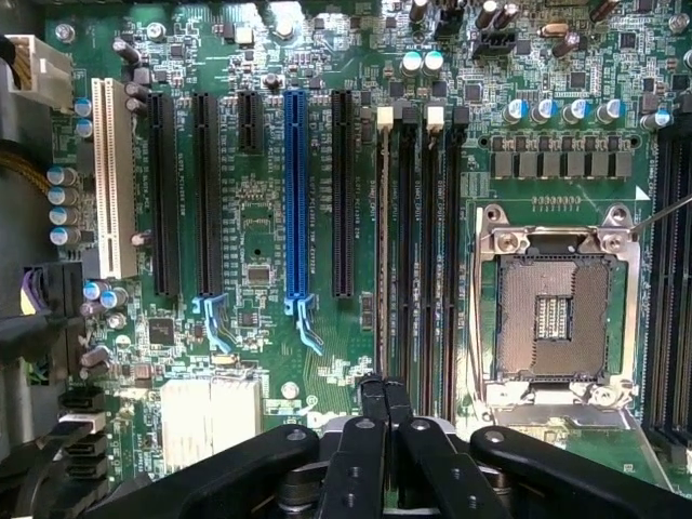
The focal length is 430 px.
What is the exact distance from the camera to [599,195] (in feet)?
0.618

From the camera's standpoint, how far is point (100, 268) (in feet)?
0.642

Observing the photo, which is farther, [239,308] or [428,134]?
[239,308]

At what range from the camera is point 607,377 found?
193mm

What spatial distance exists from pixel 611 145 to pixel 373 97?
0.107m

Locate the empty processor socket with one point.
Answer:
(557,313)

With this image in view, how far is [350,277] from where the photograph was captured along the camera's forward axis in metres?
0.192

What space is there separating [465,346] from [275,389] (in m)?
0.091

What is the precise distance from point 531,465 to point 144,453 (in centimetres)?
18.8

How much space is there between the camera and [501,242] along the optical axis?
7.34 inches

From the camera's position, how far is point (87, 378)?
0.201 metres

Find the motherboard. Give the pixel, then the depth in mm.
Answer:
(261, 216), 195 mm

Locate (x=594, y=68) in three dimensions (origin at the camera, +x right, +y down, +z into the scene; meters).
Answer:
(0.109, -0.086, 0.184)

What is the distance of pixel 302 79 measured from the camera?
190 mm

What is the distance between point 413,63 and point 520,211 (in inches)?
3.14

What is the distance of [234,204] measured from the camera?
195 millimetres

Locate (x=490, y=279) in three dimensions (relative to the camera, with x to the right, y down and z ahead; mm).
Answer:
(66, 7, 192)
